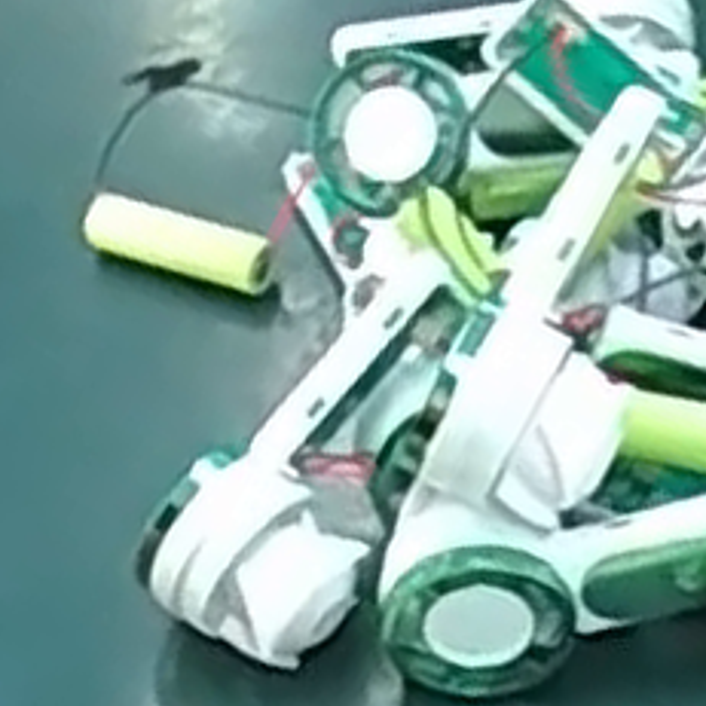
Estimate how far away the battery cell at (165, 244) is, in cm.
55.8
